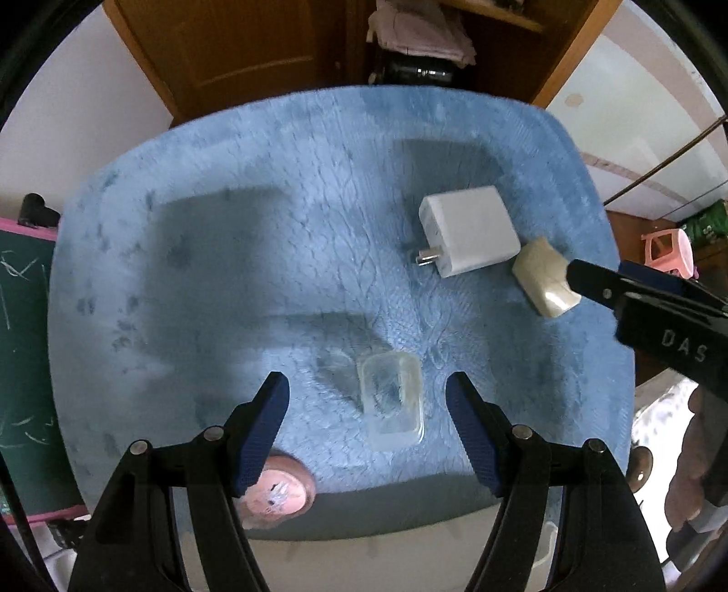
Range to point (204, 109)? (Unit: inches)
35.5 in
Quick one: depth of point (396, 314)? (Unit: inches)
7.3 in
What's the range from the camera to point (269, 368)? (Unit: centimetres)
17.7 cm
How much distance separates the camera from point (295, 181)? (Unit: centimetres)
19.6 cm
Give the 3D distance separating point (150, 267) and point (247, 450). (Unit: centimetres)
19.8 cm
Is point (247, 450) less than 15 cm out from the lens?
yes
